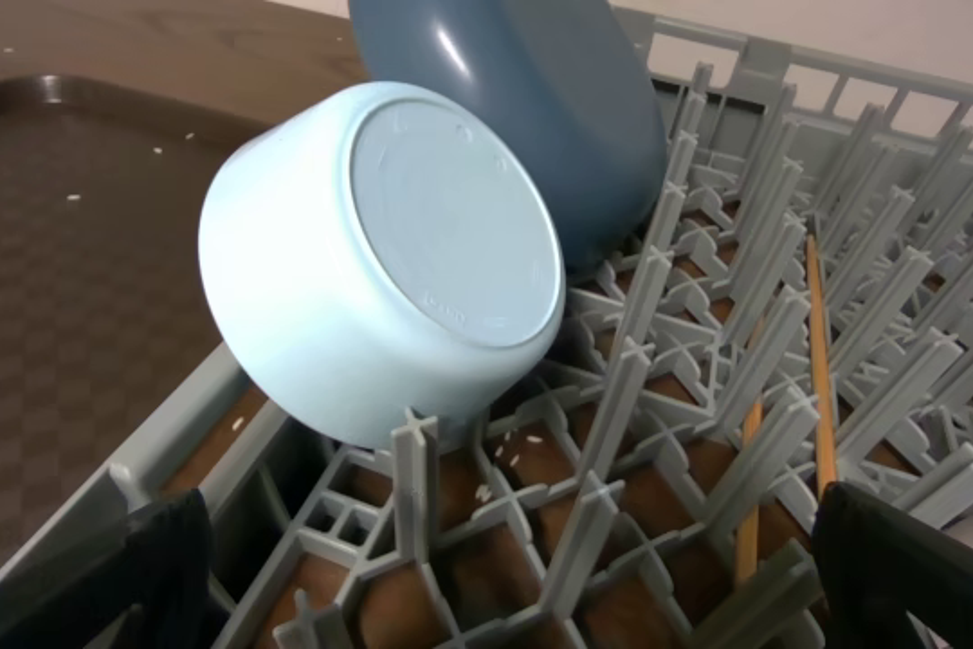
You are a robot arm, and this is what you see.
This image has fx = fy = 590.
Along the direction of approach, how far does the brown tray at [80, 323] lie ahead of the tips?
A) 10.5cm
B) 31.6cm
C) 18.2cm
C)
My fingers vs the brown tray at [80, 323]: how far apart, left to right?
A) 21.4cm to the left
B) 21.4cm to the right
A)
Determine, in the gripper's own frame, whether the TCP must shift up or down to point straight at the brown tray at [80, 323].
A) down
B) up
A)
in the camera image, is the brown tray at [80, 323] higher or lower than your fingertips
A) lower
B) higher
B)
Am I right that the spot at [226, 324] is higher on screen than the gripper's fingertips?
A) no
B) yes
B)
